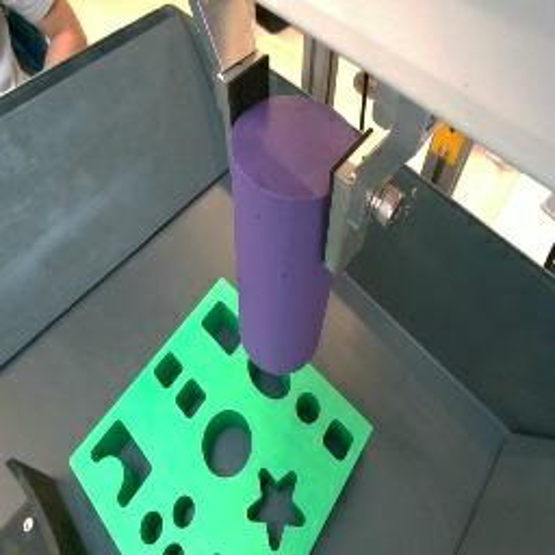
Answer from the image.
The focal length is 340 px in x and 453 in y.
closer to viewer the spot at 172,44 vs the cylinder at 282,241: the cylinder at 282,241
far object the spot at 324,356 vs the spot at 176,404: the spot at 324,356
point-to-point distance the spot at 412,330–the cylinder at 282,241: 375 mm
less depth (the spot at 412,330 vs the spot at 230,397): the spot at 230,397
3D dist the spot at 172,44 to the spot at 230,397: 407 mm
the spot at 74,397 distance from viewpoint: 421 mm
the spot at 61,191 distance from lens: 458 mm
